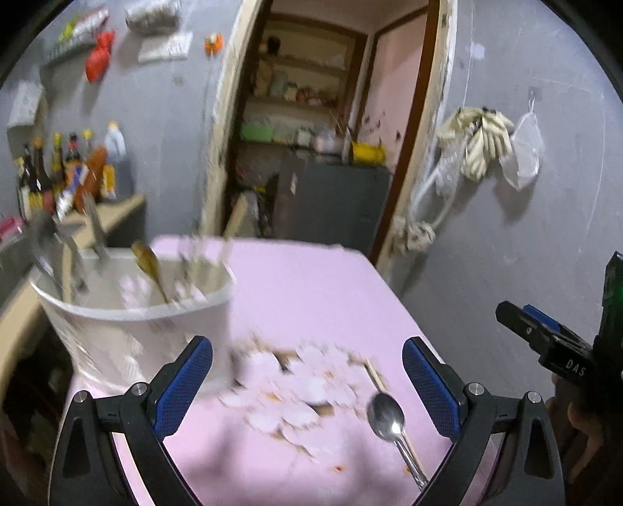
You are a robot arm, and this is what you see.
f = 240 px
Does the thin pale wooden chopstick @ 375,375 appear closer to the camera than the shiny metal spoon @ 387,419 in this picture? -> no
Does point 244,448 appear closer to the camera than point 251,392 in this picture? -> yes
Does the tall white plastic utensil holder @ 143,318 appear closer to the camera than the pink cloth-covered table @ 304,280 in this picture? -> yes
